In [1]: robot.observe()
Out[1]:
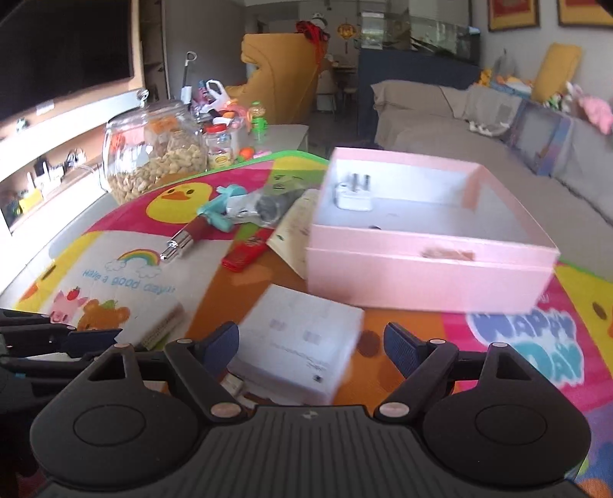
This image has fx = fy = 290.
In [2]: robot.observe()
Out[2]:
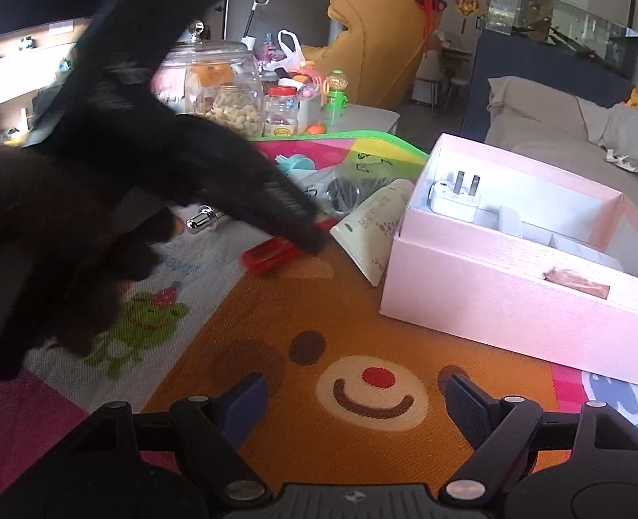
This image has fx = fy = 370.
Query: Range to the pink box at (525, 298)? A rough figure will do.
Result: Roughly 170mm.
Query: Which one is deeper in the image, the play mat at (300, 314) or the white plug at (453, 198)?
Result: The farther one is the white plug.
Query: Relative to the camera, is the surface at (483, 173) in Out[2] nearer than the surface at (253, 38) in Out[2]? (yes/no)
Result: Yes.
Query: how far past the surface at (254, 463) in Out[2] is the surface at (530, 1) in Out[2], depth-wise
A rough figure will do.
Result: My estimate is 1463mm.
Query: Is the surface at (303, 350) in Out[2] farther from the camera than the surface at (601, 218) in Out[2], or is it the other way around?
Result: I'd go with the surface at (601, 218) in Out[2].
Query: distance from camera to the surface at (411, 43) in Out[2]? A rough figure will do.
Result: 1726mm.
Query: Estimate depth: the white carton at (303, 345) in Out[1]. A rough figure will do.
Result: Estimated at 161mm.
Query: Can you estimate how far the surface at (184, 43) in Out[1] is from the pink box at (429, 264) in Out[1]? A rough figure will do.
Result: Roughly 3708mm in a straight line.
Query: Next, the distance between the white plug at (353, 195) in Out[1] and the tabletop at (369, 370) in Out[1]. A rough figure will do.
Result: Close to 219mm.
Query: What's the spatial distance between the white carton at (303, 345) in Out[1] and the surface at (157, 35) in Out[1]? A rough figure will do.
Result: My estimate is 3312mm.
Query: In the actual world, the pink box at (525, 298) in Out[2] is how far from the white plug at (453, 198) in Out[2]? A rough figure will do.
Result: About 165mm.
